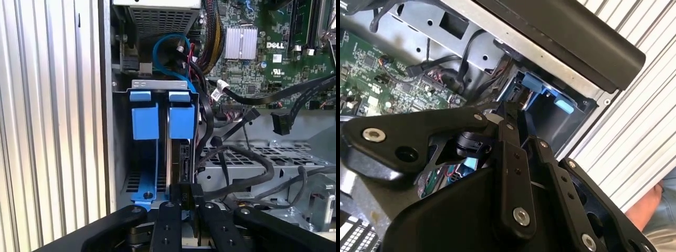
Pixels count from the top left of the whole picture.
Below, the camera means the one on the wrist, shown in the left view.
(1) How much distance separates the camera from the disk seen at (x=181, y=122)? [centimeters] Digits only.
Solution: 17.1
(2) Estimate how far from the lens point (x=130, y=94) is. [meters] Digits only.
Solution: 0.168
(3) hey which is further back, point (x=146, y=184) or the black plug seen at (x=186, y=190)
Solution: point (x=146, y=184)
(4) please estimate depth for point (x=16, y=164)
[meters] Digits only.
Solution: 0.320
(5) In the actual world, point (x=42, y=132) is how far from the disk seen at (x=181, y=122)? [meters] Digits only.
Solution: 0.250
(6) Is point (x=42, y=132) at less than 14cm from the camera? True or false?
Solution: False.
